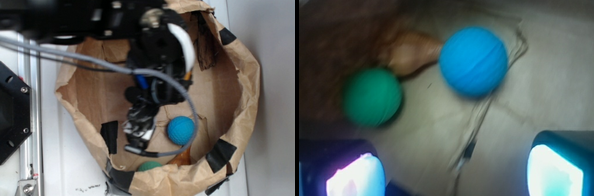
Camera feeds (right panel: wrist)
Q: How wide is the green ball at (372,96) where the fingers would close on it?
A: 4.0 cm
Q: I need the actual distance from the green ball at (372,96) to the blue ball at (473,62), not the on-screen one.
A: 6.9 cm
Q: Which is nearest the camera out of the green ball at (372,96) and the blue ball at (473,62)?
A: the blue ball
